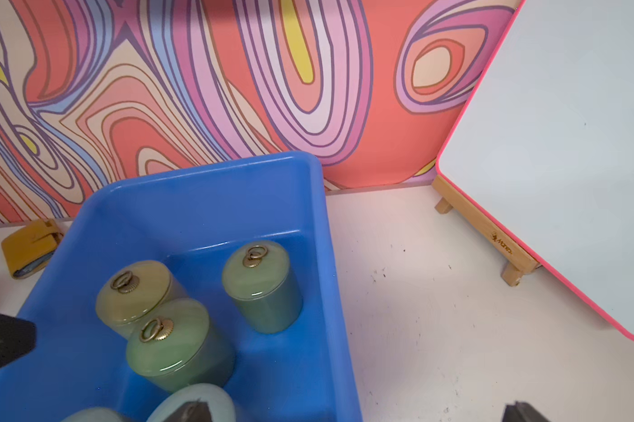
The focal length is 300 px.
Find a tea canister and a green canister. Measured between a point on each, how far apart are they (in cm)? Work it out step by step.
Tea canister: pixel (260, 283), depth ≈ 34.1 cm
Green canister: pixel (179, 352), depth ≈ 29.5 cm
Difference in the image plane ≈ 8.6 cm
Depth difference = 34.1 − 29.5 = 4.6 cm
Distance = √(difference in the image plane² + depth difference²) = √(8.6² + 4.6²) = 9.8 cm
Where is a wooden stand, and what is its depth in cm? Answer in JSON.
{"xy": [522, 264], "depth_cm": 38.9}
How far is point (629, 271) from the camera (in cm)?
31.6
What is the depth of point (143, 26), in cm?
41.9
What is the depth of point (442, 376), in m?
0.349
